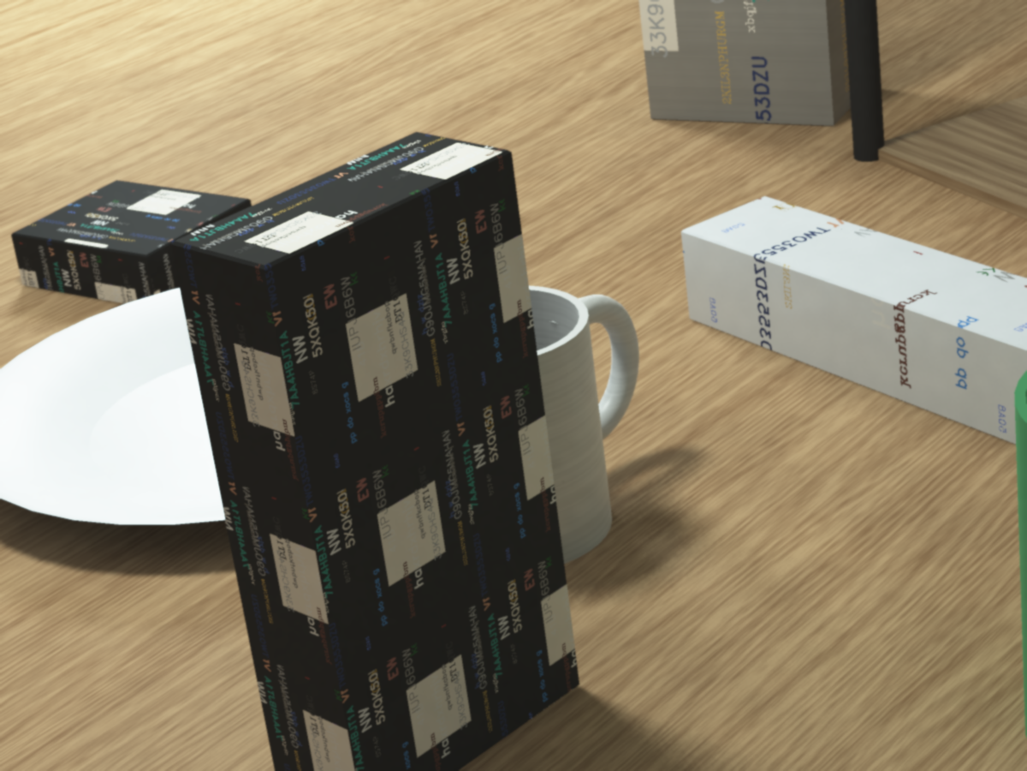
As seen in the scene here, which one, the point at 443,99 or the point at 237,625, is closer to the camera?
the point at 237,625

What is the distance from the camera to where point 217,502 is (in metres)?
0.838

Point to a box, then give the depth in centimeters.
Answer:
(384, 457), 63.3 centimeters

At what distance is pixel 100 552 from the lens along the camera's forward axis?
0.837 m

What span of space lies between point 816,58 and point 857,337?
0.977 ft

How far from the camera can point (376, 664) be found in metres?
0.648

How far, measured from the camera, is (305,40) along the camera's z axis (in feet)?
4.591

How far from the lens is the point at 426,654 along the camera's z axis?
66.3 cm

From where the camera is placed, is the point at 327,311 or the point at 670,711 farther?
the point at 670,711

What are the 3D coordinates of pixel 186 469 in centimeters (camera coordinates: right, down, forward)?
(-12.4, 3.2, 88.0)

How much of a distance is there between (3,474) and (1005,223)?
0.442 meters

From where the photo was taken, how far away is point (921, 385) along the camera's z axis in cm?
85.5

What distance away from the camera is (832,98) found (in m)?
1.143

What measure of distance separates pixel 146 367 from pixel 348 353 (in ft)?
1.208

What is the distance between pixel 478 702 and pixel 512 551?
4.6 centimetres

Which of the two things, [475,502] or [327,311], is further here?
[475,502]

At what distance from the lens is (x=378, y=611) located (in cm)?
64.4

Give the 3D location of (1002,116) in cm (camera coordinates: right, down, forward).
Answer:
(23.6, -12.9, 111.7)
